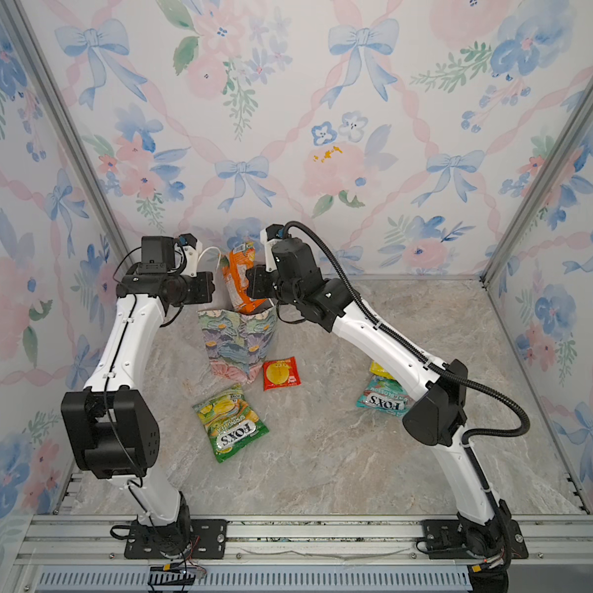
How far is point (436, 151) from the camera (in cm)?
94.7
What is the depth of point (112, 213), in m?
1.07
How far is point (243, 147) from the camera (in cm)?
93.8
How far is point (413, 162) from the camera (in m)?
0.97
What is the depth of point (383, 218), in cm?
109.6
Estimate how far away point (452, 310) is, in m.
1.15
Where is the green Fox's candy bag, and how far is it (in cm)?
(232, 425), 88.2 cm
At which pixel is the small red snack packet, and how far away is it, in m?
(279, 374), 0.989 m
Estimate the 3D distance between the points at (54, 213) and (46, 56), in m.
0.32
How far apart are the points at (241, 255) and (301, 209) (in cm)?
34.2
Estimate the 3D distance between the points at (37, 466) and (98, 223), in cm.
64.8
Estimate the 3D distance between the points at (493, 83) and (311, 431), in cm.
90.2
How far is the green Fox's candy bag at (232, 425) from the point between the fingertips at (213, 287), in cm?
33.2
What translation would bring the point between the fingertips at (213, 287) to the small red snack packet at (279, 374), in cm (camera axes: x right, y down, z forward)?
15.3, 22.4, 11.5
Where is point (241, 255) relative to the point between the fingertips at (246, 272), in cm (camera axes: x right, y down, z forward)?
-1.0, -3.8, 0.3
